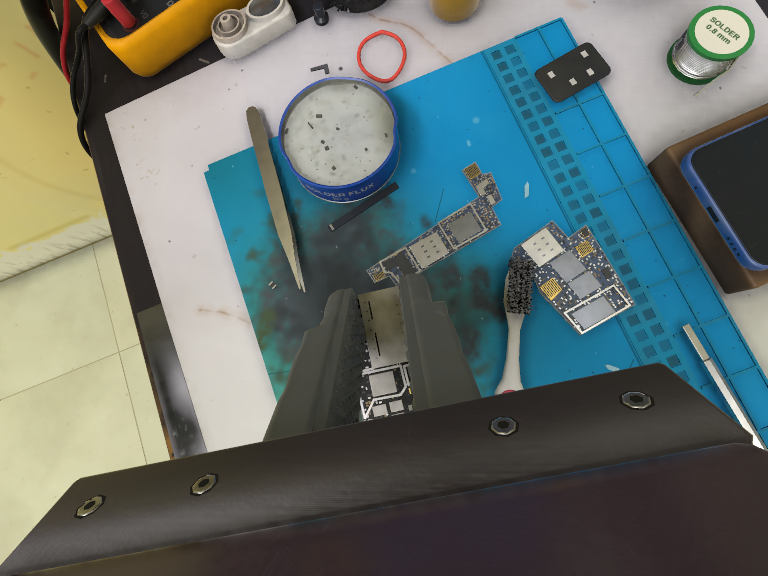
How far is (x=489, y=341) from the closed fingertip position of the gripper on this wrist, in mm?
80

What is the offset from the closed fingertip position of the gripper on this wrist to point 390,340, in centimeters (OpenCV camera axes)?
(0.4, 1.6, 0.2)

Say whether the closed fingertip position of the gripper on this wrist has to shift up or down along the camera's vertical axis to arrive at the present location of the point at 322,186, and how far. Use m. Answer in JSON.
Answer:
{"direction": "up", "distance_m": 0.065}

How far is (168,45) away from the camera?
27.6cm

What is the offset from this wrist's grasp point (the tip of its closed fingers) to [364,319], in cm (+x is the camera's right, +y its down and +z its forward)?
(-0.8, 0.6, 0.4)

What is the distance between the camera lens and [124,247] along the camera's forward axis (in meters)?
0.270

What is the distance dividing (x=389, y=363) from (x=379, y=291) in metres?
0.033

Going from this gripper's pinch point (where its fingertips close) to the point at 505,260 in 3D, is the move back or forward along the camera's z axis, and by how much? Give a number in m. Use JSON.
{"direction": "forward", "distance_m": 0.054}

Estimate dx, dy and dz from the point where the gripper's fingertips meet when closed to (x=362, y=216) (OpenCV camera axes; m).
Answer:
(-0.012, -0.052, 0.067)

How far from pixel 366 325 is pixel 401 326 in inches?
0.63

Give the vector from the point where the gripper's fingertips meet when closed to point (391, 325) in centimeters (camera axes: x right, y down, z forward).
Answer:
(0.4, 0.9, 0.3)

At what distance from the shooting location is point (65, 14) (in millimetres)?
280

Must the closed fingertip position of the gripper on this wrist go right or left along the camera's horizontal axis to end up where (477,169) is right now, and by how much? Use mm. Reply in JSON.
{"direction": "right", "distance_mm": 57}

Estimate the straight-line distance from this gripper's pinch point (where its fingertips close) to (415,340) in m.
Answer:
0.064

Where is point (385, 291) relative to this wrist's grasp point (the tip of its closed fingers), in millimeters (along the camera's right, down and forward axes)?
(2, -7, 5)

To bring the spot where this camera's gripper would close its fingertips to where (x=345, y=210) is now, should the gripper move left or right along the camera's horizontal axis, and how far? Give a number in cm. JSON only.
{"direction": "left", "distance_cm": 2.3}

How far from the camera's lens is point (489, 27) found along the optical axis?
27.0 cm

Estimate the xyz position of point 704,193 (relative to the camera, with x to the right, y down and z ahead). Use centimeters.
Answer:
(16.3, -4.8, 21.0)

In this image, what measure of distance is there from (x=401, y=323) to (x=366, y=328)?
16 millimetres

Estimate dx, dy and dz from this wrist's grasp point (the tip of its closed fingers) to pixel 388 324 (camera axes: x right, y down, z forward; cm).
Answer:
(0.3, 0.8, 0.3)
